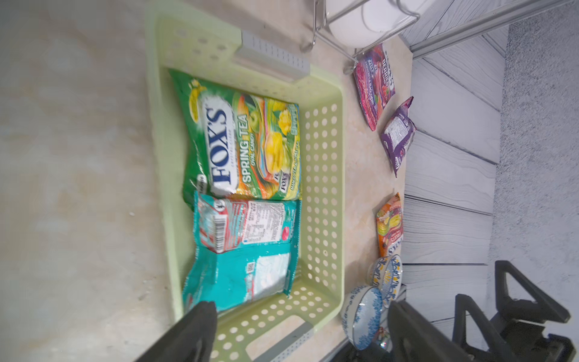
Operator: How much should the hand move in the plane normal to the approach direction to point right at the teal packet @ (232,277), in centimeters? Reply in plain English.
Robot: The in-plane displacement from the gripper axis to the teal packet @ (232,277) amounts to 7.2 centimeters left and 9.5 centimeters down.
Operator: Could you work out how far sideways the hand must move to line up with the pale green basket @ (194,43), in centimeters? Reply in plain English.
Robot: The left/right gap between the gripper fingers and the pale green basket @ (194,43) measures 7.6 centimeters left.
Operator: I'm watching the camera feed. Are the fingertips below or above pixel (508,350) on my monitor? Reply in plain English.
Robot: In the frame, the fingertips are above pixel (508,350).
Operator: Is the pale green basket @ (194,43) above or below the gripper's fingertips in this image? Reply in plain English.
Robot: In the image, the pale green basket @ (194,43) is above the gripper's fingertips.
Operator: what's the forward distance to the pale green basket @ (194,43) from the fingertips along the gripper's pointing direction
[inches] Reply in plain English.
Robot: Only counting the approach direction, the pale green basket @ (194,43) is forward of the fingertip plane by 4.6 inches.
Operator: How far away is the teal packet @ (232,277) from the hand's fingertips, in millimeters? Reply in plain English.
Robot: Distance from the claw tips to the teal packet @ (232,277) is estimated at 157 millimeters.
